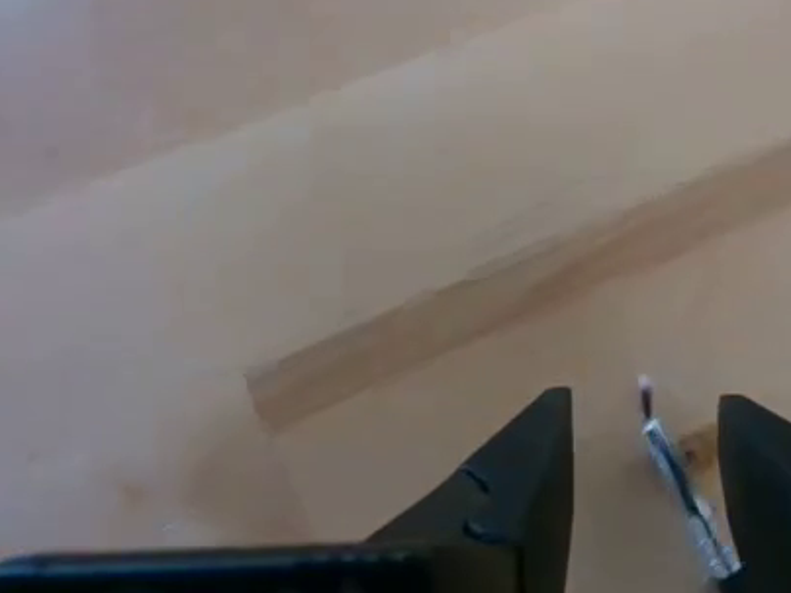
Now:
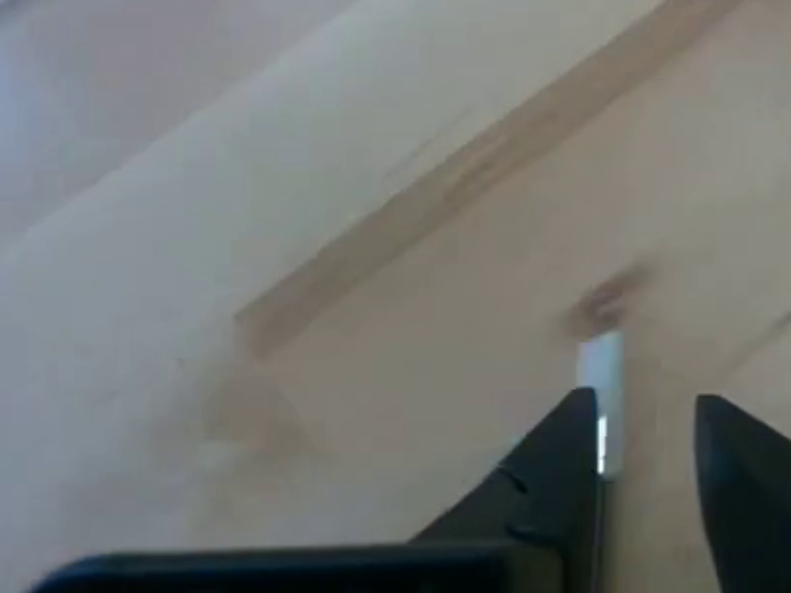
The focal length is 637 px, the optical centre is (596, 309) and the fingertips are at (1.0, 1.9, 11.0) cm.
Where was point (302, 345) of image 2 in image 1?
[322, 425]
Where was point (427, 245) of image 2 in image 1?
[496, 342]
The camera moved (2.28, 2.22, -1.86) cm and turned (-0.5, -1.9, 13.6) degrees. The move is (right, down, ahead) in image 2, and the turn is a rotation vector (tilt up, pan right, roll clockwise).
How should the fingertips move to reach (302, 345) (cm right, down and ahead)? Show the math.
In image 1: (322, 425)
Lens distortion: small
Without the rotation = (322, 425) rotated by (0.5, 1.9, -13.6) degrees = (381, 476)
Shift in y = 476 - 345 = 131 px
Pixels from centre = 476 - 309 = 167 px
Depth = (focal length × move down - pixels from centre × move ahead) / shift = (637 × 2.22 - 167 × (-1.86)) / 131 = (1414.14 - (-310.62)) / 131 = 1724.76 / 131 = 13.2 cm
Right of the camera = (x - centre x) × depth / focal length = (302 - 596) × 13.2 / 637 = -6.1 cm
Down from the camera = (y - centre y) × depth / focal length = (345 - 309) × 13.2 / 637 = 0.7 cm
Offset = (right, down, depth) - fingertips = (-6.1, 0.7, 13.2) - (1.0, 1.9, 11.0) = (-7.1, -1.2, 2.2) cm
Between the fingers? no
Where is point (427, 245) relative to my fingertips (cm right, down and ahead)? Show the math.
In image 1: (496, 342)
Lens distortion: small
Without the rotation = (496, 342) rotated by (0.5, 1.9, -13.6) degrees = (527, 356)
Shift in y = 356 - 245 = 111 px
Pixels from centre = 356 - 309 = 47 px
Depth = (focal length × move down - pixels from centre × move ahead) / shift = (637 × 2.22 - 47 × (-1.86)) / 111 = (1414.14 - (-87.42)) / 111 = 1501.56 / 111 = 13.5 cm
Right of the camera = (x - centre x) × depth / focal length = (427 - 596) × 13.5 / 637 = -3.6 cm
Down from the camera = (y - centre y) × depth / focal length = (245 - 309) × 13.5 / 637 = -1.4 cm
Offset = (right, down, depth) - fingertips = (-3.6, -1.4, 13.5) - (1.0, 1.9, 11.0) = (-4.6, -3.3, 2.5) cm
Between the fingers? no
